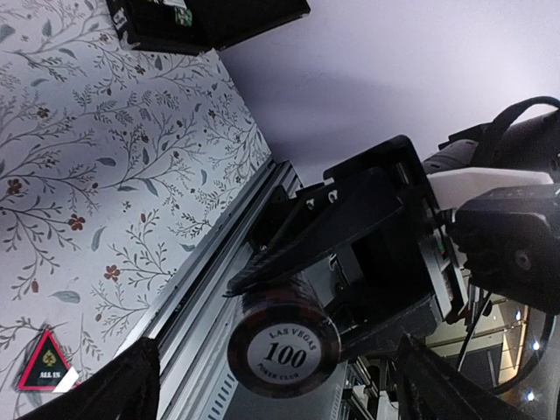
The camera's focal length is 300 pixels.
How far does the surface at (214, 113) sit from the surface at (259, 47), in mm? 202 millimetres
Where along the depth axis is the surface at (124, 332), counting from the camera, in mm? 258 millimetres
i need the depth for the surface at (146, 218)
Use mm. 330 millimetres
Which has the larger depth value, the surface at (70, 85) or the surface at (214, 113)? The surface at (214, 113)
